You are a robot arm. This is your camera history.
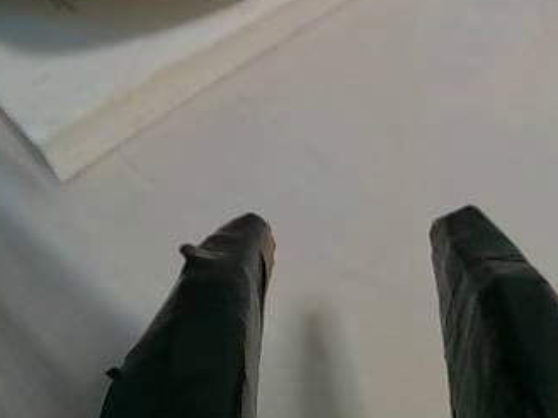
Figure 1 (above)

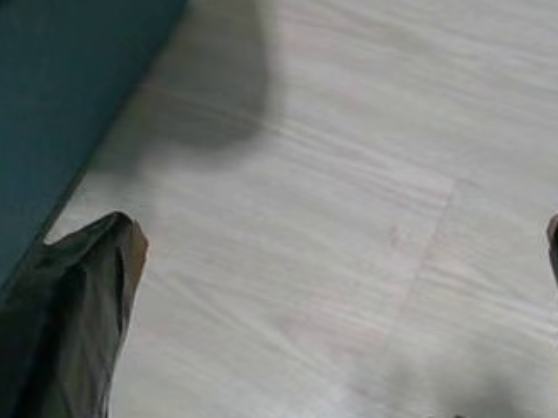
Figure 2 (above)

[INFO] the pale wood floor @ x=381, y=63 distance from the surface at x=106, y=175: 27.2 centimetres
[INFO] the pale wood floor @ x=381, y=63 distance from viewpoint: 61.3 centimetres
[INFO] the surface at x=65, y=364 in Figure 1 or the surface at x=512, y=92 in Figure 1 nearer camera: the surface at x=65, y=364 in Figure 1
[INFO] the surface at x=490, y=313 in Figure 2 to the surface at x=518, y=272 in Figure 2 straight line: 3.8 centimetres
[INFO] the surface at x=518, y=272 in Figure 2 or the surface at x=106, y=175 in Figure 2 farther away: the surface at x=106, y=175 in Figure 2
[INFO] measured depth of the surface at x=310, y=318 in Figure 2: 55.5 centimetres
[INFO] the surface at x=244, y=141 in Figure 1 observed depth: 22.6 centimetres
